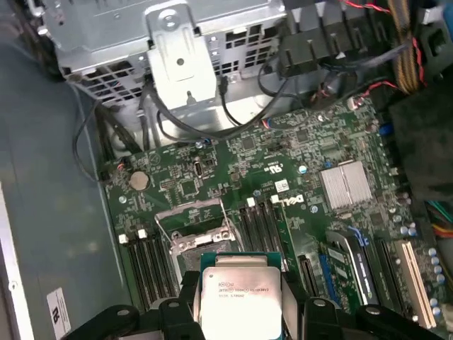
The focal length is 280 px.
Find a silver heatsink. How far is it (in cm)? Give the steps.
Position in the image: (347, 185)
Edge pixels: (325, 191), (366, 179)
Size in pixels = sqrt((366 - 325)**2 + (191 - 179)**2) = 43 px
True size ~ 4.4 cm
Distance from the camera = focal length * true size / size in pixels = 280 * 4.4 / 43 = 28.7 cm
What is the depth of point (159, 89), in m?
0.224
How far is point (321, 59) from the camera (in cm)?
23.7
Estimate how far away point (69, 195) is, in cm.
23.7
